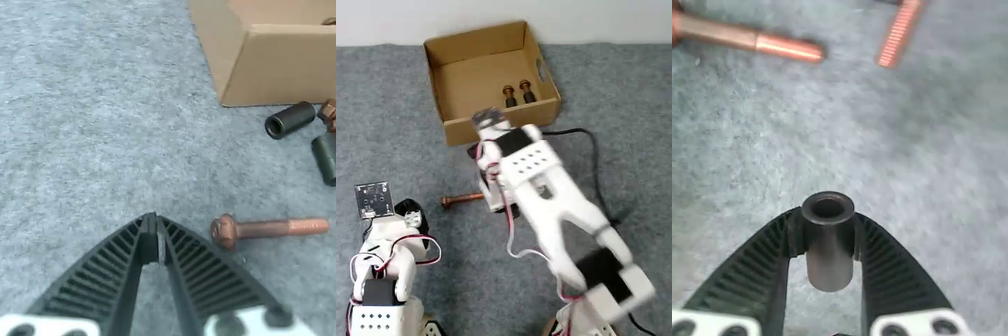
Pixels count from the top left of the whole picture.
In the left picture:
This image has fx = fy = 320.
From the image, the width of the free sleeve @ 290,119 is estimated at 1.7 cm.
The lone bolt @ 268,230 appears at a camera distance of 18.5 cm.
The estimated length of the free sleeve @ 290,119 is 3.9 cm.
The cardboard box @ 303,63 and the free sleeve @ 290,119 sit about 3.8 cm from each other.
